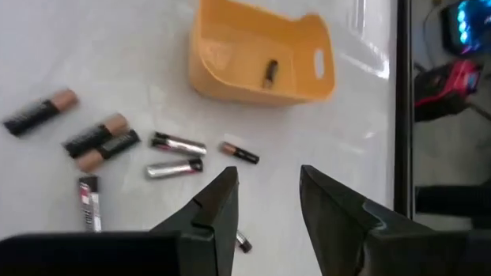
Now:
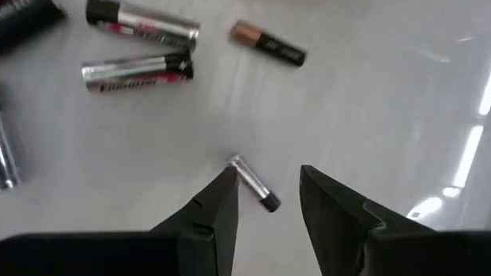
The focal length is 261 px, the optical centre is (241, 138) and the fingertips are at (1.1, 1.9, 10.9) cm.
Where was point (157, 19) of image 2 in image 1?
[186, 143]
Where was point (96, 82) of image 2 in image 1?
[155, 175]
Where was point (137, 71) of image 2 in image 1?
[176, 169]
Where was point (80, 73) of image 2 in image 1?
[145, 169]
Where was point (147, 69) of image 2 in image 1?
[181, 168]
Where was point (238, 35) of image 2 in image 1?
[225, 149]
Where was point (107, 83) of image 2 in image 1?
[161, 175]
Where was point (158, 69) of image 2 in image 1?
[185, 167]
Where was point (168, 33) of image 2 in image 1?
[192, 150]
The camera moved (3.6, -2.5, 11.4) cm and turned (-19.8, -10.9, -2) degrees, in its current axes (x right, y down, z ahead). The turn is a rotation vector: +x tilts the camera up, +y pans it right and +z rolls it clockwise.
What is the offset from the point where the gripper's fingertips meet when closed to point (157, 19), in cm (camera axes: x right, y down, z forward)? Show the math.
Same point in image 1: (186, 143)
Lens distortion: small
With the camera's turn undone = (186, 143) rotated by (19.8, 10.9, 2) degrees = (237, 49)
Disparity in x = 237 − 157 = 80 px
Pixels from centre = 237 − 241 = -4 px
Depth = (focal length × move right − pixels from centre × move ahead) ÷ disparity = (261 × 3.6 − (-4) × 11.4) ÷ 80 = (939.6 − (-45.6)) ÷ 80 = 985.2 ÷ 80 = 12.3 cm
Right of the camera = (x − centre x) × depth ÷ focal length = (157 − 241) × 12.3 ÷ 261 = -4.0 cm
Down from the camera = (y − centre y) × depth ÷ focal length = (19 − 138) × 12.3 ÷ 261 = -5.6 cm
Offset = (right, down, depth) − fingertips = (-4.0, -5.6, 12.3) − (1.1, 1.9, 10.9) = (-5.1, -7.5, 1.4) cm
Would closing now pinch that exact spot? no
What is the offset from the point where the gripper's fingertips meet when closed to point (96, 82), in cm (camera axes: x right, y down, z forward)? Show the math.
Same point in image 1: (155, 175)
Lens distortion: small
With the camera's turn undone = (155, 175) rotated by (19.8, 10.9, 2) degrees = (207, 82)
Disparity in x = 207 − 96 = 111 px
Pixels from centre = 207 − 241 = -34 px
Depth = (focal length × move right − pixels from centre × move ahead) ÷ disparity = (261 × 3.6 − (-34) × 11.4) ÷ 111 = (939.6 − (-387.6)) ÷ 111 = 1327.2 ÷ 111 = 12.0 cm
Right of the camera = (x − centre x) × depth ÷ focal length = (96 − 241) × 12.0 ÷ 261 = -6.7 cm
Down from the camera = (y − centre y) × depth ÷ focal length = (82 − 138) × 12.0 ÷ 261 = -2.6 cm
Offset = (right, down, depth) − fingertips = (-6.7, -2.6, 12.0) − (1.1, 1.9, 10.9) = (-7.8, -4.5, 1.1) cm
Would closing now pinch that exact spot? no
